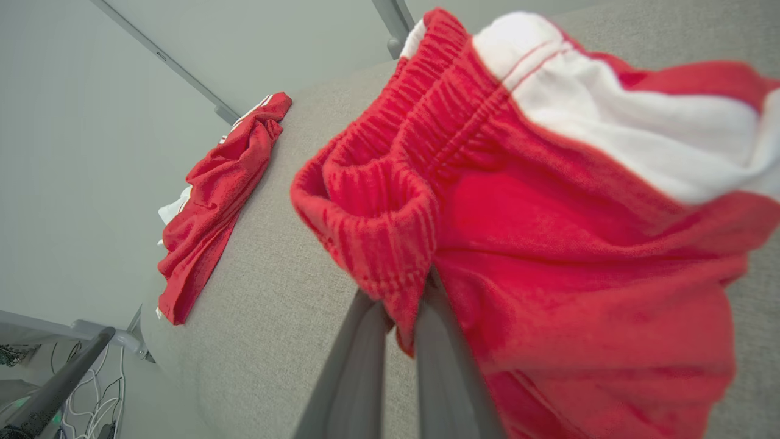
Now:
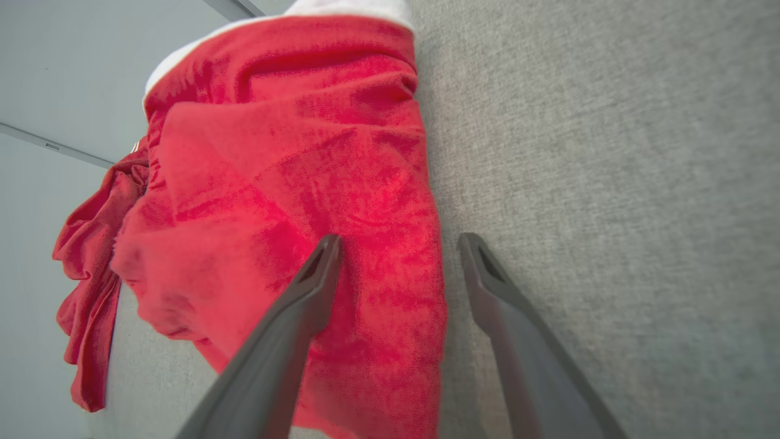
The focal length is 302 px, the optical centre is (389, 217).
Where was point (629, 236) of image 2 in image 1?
out of view
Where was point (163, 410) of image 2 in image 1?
[276, 358]
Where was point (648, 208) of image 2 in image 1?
out of view
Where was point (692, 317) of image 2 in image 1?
out of view
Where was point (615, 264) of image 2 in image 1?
out of view
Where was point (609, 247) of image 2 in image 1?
out of view
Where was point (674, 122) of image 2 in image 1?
out of view
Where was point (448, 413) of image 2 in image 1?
out of view
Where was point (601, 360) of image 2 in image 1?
out of view
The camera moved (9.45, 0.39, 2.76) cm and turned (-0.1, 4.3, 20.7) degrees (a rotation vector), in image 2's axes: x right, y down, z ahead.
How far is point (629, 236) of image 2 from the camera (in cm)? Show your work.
Same point in image 1: out of view, so can't triangulate
Depth by eye ≈ 7.5 cm
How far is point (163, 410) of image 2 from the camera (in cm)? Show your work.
Same point in image 1: (276, 358)
Lens distortion: too large to triangulate
Depth by eye ≈ 19.9 cm
